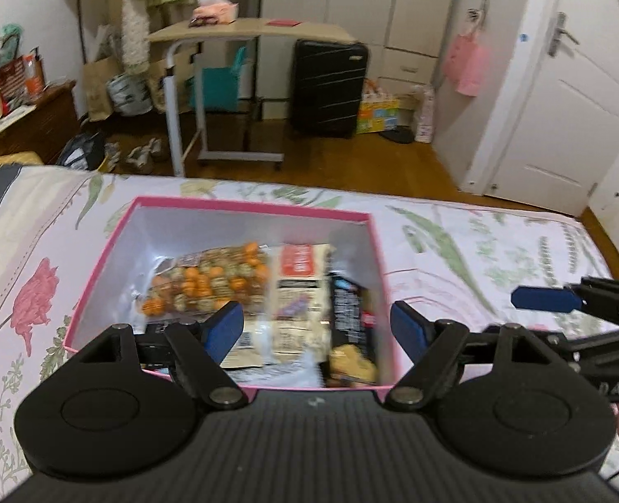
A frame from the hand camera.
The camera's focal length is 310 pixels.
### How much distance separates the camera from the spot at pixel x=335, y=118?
Around 148.9 centimetres.

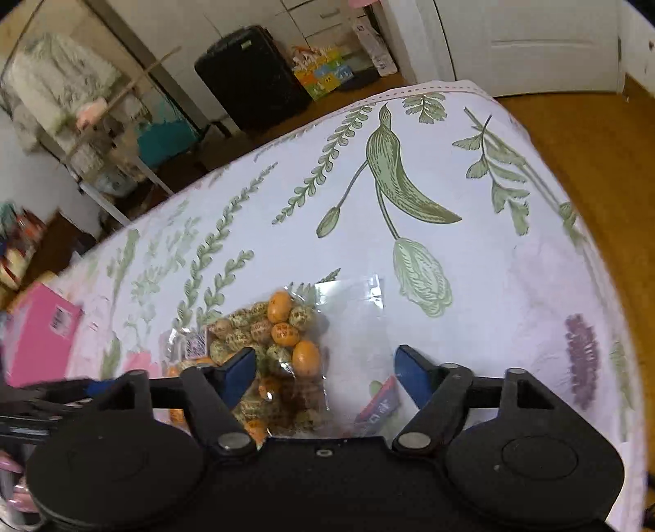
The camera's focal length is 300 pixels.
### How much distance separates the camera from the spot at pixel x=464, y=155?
Around 20.8 centimetres.

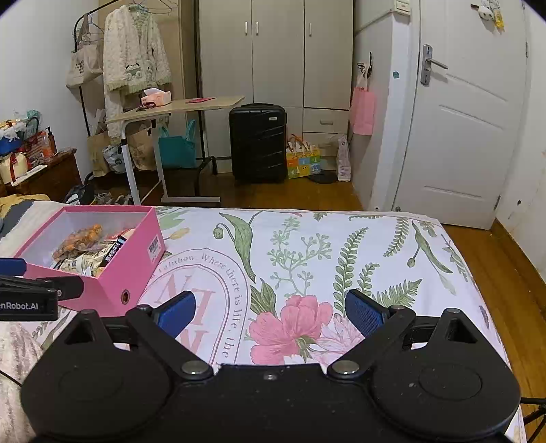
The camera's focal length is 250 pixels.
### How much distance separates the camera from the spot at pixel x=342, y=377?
Around 4.9 centimetres.

